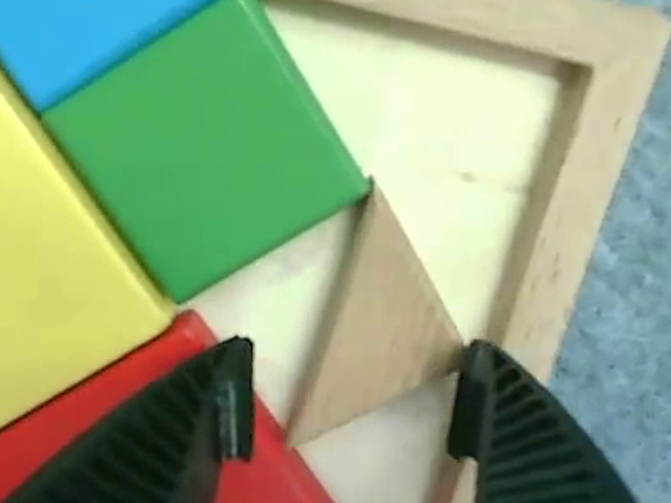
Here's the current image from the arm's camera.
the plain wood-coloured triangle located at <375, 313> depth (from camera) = 13.8 centimetres.
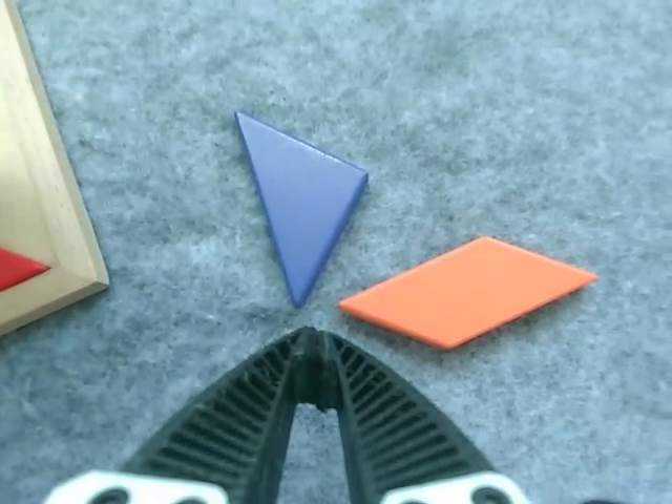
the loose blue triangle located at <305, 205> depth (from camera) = 14.2 centimetres.
